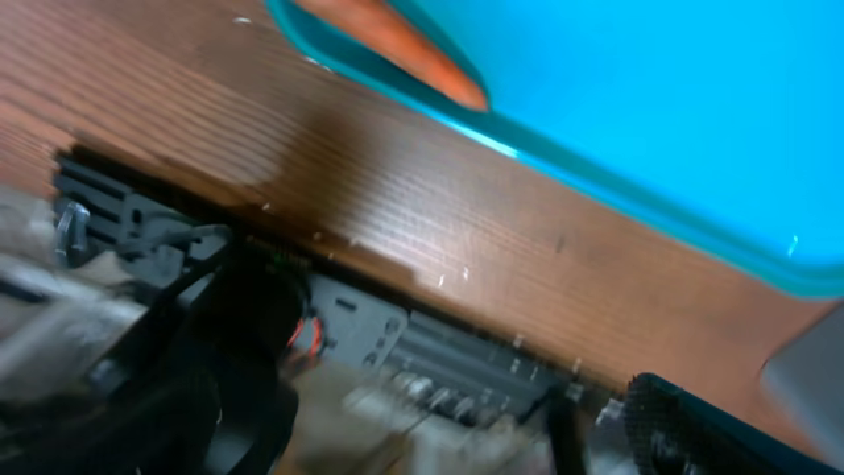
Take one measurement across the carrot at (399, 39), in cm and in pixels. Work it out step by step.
Physical size ≈ 2.0 cm
Endpoints: (388, 59), (409, 24)
Size in the image = √((409 − 388)² + (59 − 24)²) = 41 px
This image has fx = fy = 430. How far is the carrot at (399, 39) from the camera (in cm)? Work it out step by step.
Distance = focal length × physical size ÷ size in the image = 430 × 2.0 ÷ 41 = 21.0 cm
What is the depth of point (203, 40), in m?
0.24
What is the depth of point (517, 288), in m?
0.31
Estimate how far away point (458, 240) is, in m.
0.29
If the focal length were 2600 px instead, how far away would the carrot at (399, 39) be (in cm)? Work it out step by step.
Distance = focal length × physical size ÷ size in the image = 2600 × 2.0 ÷ 41 = 126.8 cm
